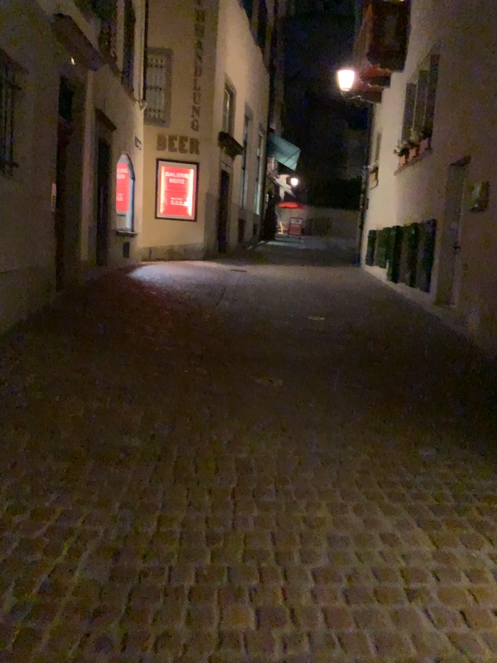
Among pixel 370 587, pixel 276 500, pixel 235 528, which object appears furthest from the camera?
pixel 276 500

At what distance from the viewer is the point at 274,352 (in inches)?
194

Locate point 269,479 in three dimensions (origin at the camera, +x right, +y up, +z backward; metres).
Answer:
(0.10, -0.75, -2.65)

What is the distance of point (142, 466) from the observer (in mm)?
2750

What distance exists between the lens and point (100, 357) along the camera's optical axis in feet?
14.6

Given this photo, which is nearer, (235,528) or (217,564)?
(217,564)

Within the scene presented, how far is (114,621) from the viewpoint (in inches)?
67.5

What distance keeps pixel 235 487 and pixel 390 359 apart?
8.61 feet

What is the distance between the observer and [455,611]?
177 centimetres

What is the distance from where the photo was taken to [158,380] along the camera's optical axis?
4059mm

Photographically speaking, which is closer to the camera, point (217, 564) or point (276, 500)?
point (217, 564)

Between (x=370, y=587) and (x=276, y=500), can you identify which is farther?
(x=276, y=500)

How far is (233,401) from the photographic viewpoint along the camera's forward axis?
3.73 metres

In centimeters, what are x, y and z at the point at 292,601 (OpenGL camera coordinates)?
(15, -92, -182)

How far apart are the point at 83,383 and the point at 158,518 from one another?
1789mm

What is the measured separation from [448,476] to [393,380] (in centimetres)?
157

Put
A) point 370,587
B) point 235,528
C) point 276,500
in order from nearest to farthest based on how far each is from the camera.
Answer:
1. point 370,587
2. point 235,528
3. point 276,500

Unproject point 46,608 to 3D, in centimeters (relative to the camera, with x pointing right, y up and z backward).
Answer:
(-64, -91, -175)

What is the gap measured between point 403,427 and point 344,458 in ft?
2.10

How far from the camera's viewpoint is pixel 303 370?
4.45 m

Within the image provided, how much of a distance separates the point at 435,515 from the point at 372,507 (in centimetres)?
26

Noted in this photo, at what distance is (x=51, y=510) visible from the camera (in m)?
2.29

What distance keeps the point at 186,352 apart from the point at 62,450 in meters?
2.07
